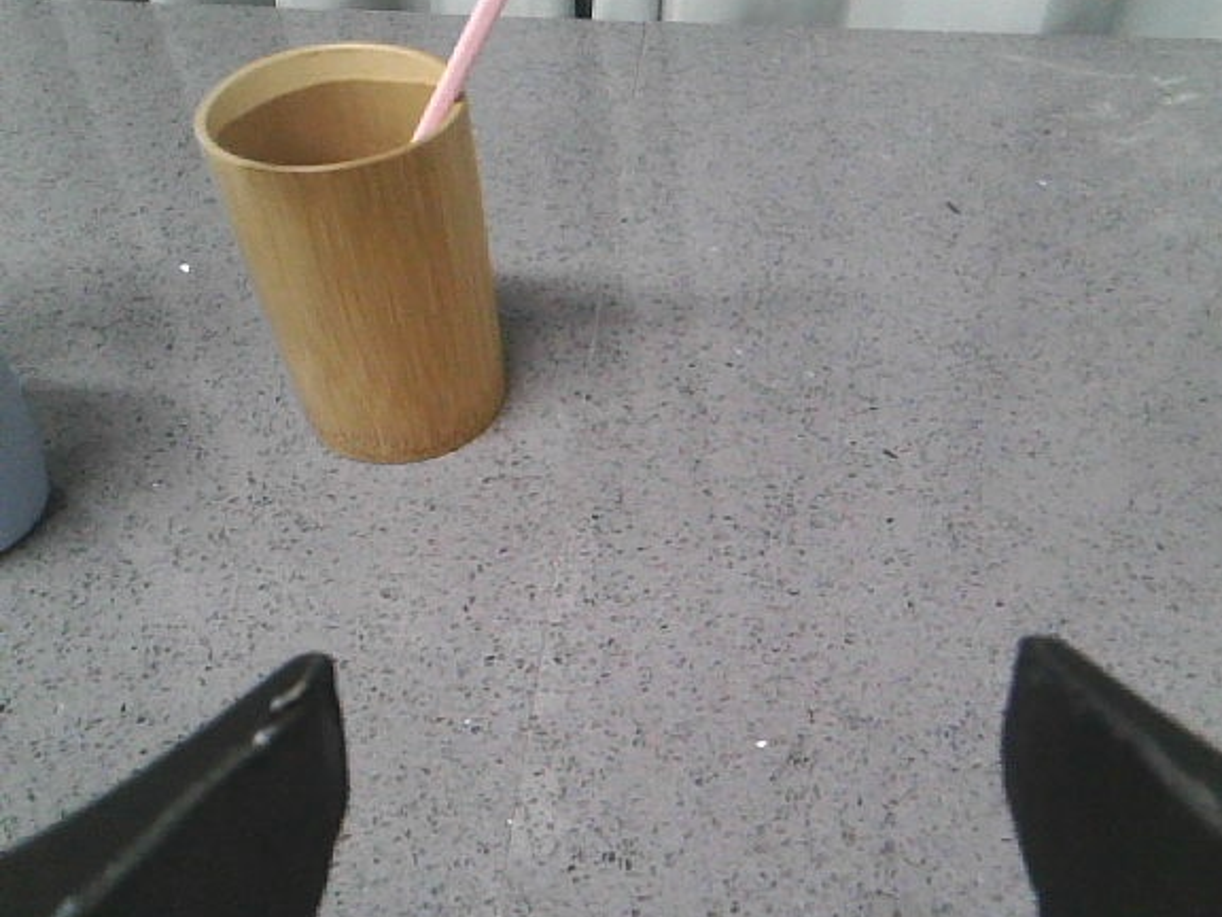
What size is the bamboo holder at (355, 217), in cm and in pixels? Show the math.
Physical size ~ 14.6 cm
Opposite edges: (304, 50), (457, 445)
Size in the image = sqrt((457 - 304)**2 + (445 - 50)**2) = 424 px
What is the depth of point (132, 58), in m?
0.612
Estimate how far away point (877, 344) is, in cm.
44.8
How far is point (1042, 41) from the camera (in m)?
0.637
